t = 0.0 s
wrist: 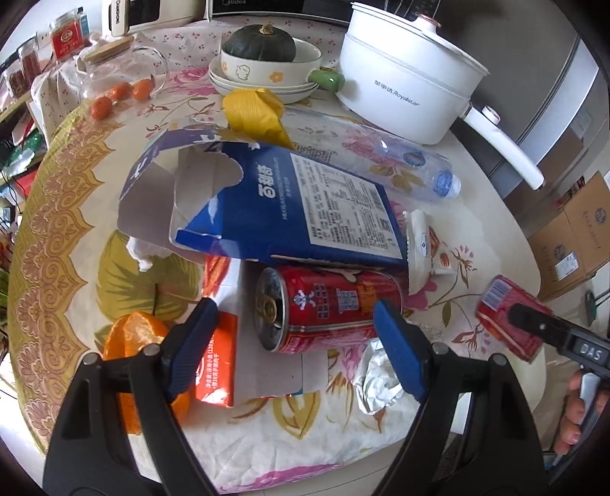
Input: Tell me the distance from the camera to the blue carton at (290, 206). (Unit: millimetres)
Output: 133
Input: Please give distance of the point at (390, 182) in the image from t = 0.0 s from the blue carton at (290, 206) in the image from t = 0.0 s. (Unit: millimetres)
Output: 174
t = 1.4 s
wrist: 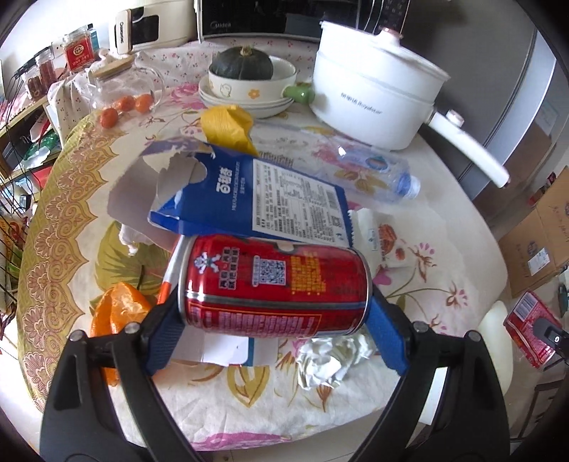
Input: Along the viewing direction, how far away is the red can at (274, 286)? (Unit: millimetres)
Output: 88
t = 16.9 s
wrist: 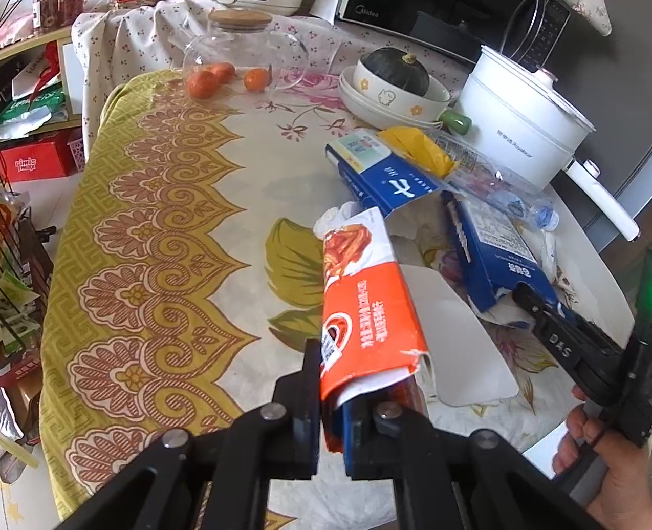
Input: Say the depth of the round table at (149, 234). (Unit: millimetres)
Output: 224
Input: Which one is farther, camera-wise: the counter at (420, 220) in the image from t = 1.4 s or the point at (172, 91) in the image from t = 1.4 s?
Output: point at (172, 91) in the image from t = 1.4 s
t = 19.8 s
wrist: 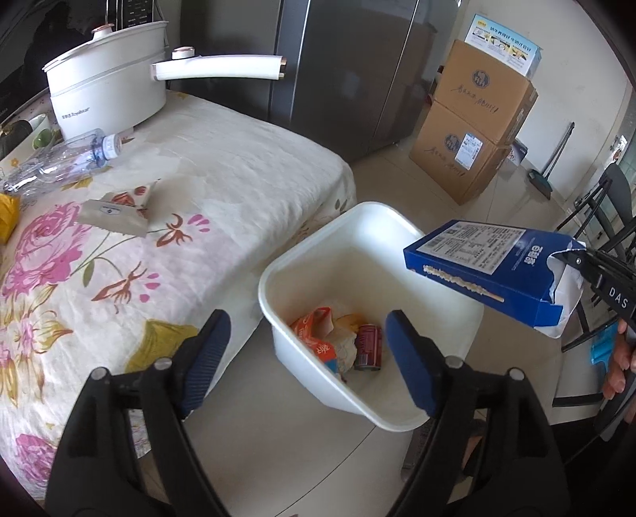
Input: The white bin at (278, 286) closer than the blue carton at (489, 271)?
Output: no
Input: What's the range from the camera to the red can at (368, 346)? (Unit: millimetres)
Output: 417
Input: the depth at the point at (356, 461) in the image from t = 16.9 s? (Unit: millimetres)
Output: 66
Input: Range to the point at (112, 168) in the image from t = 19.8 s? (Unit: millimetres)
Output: 227
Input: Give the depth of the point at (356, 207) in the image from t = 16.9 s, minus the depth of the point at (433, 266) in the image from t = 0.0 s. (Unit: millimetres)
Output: 63
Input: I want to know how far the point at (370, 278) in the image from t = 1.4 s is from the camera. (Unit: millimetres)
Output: 97
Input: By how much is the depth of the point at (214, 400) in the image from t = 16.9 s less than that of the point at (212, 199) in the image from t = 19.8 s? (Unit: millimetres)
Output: 44
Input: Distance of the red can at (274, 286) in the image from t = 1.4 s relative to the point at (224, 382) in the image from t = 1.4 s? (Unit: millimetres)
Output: 121
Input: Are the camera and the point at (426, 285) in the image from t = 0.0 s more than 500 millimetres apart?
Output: no
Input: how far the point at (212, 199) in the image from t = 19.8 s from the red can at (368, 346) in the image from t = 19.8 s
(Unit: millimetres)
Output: 363
